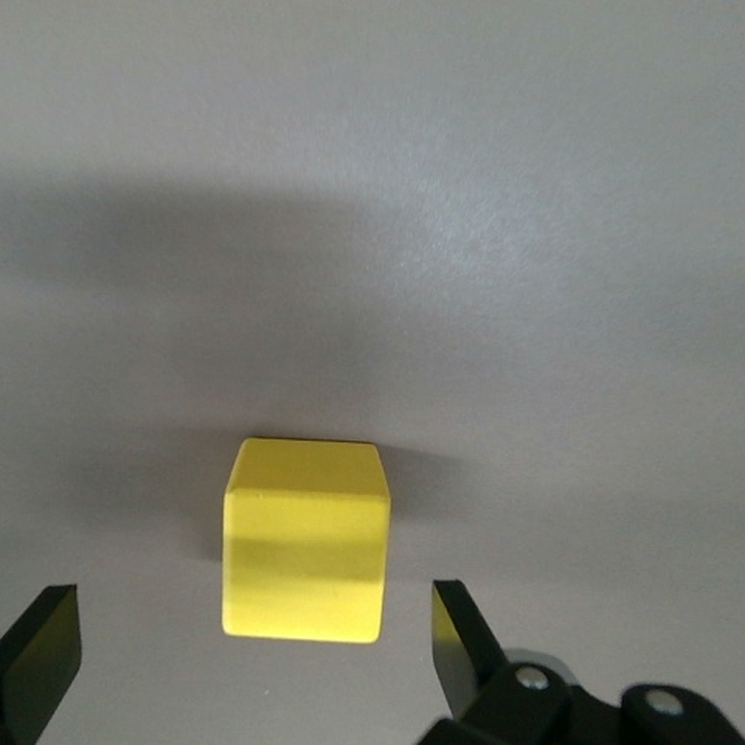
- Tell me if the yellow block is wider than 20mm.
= yep
